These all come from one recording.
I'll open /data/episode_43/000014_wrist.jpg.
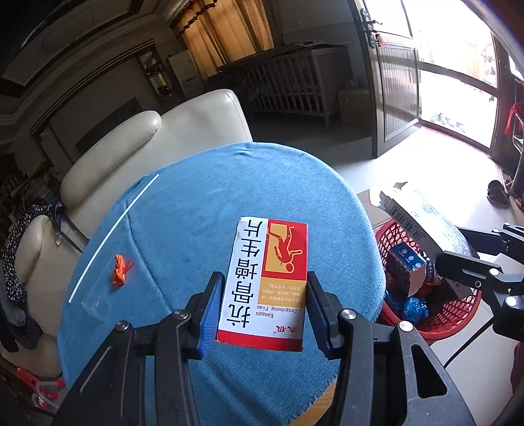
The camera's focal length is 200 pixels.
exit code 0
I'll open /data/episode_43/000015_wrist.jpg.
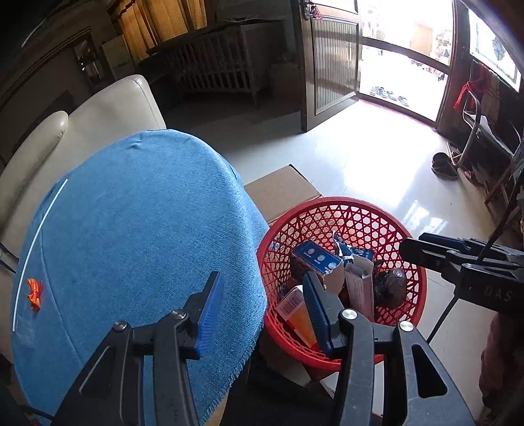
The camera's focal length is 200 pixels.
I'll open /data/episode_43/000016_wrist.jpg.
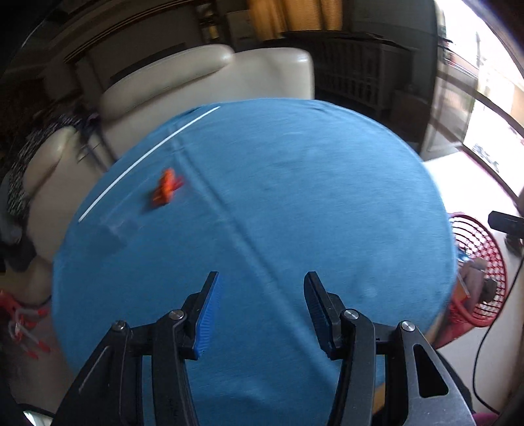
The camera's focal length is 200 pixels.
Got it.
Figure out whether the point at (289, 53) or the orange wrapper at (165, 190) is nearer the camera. orange wrapper at (165, 190)
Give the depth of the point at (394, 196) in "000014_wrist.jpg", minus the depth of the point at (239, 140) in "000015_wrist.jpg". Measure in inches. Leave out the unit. -49.6
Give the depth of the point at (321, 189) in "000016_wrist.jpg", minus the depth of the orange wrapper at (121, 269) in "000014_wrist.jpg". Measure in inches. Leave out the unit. -2.5
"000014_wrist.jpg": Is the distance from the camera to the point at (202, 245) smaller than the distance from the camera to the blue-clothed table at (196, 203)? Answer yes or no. Yes
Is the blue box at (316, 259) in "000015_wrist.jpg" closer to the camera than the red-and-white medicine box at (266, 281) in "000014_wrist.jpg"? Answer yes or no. No
